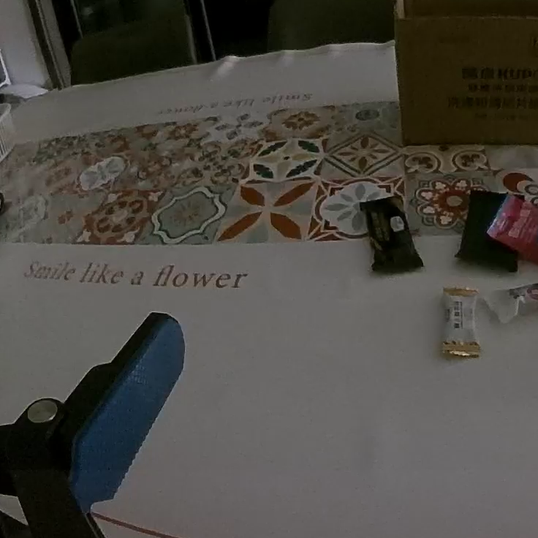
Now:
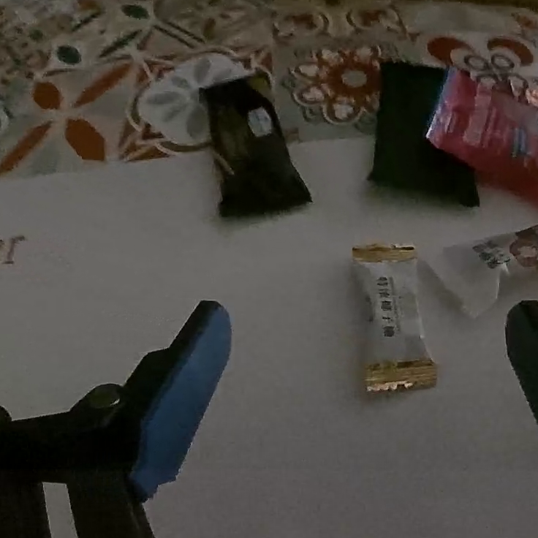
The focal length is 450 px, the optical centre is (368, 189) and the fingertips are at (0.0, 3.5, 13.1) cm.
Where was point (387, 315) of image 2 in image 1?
[456, 318]
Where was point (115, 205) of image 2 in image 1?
[309, 262]
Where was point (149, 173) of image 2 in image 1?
[329, 247]
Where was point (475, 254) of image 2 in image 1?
[508, 293]
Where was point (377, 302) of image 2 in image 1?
[452, 312]
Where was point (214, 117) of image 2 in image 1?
[369, 219]
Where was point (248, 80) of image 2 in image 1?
[389, 199]
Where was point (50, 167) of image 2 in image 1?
[261, 239]
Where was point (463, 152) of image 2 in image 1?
[509, 241]
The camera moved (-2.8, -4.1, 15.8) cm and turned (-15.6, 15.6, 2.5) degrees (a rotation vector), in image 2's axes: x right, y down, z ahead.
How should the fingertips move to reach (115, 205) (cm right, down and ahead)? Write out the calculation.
In image 1: (309, 262)
Lens distortion: too large to triangulate
Depth by eye ≈ 18.9 cm
Right of the camera ≈ -12.0 cm
Down from the camera ≈ 0.7 cm
From the fingertips = (right, down, depth) - fingertips = (-12.0, 0.7, 18.9) - (0.0, 3.5, 13.1) = (-12.0, -2.8, 5.8) cm
If I closed now, would that point be between the fingertips? no
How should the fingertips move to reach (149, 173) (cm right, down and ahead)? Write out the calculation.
In image 1: (329, 247)
Lens distortion: too large to triangulate
Depth by eye ≈ 20.3 cm
Right of the camera ≈ -10.8 cm
Down from the camera ≈ -0.8 cm
From the fingertips = (right, down, depth) - fingertips = (-10.8, -0.8, 20.3) - (0.0, 3.5, 13.1) = (-10.8, -4.3, 7.2) cm
If I closed now, would that point be between the fingertips? no
